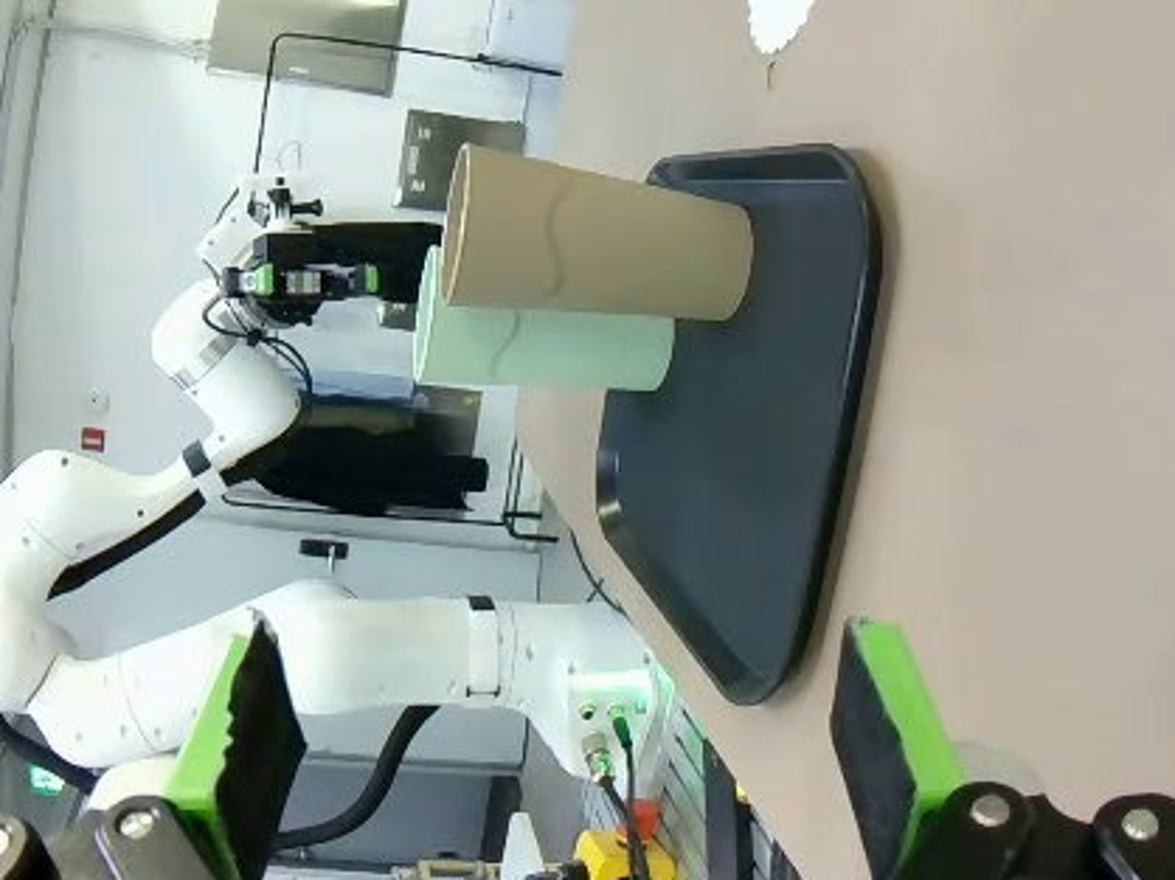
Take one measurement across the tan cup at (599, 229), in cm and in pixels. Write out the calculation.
True size ≈ 7.0 cm
Endpoints: (592, 310), (604, 176)
Size in the image = √((604 - 592)² + (310 - 176)²) = 135 px
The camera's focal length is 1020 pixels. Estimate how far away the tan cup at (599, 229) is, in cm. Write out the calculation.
Distance = focal length · true size / size in the image = 1020 · 7.0 / 135 = 52.9 cm
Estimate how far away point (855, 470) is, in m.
0.410
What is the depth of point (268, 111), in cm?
403.6
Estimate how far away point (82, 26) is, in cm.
384.0
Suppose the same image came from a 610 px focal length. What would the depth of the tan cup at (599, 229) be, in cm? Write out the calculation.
Distance = focal length · true size / size in the image = 610 · 7.0 / 135 = 31.6 cm
